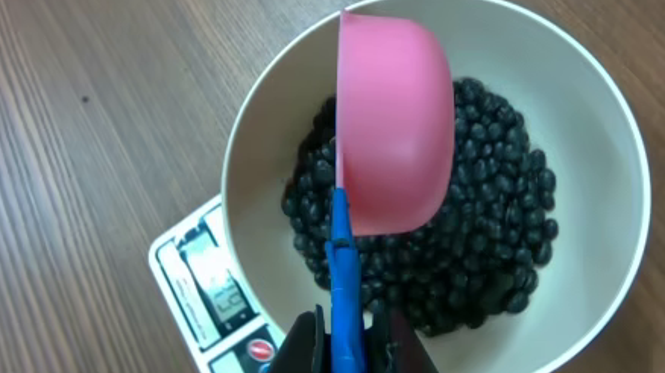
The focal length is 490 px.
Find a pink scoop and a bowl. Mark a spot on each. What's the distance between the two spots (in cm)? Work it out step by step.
Pink scoop: pixel (397, 115), depth ≈ 13.3 cm
Bowl: pixel (507, 47), depth ≈ 22.7 cm
Offset across the image ≈ 7.1 cm
Depth offset = 22.7 - 13.3 = 9.4 cm
Distance = √(offset across the image² + depth offset²) = √(7.1² + 9.4²) = 11.8 cm
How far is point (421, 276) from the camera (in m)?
0.231
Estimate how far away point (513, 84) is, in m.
0.241
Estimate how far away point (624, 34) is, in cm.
30.6
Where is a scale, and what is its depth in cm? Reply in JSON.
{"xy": [231, 338], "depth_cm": 27.0}
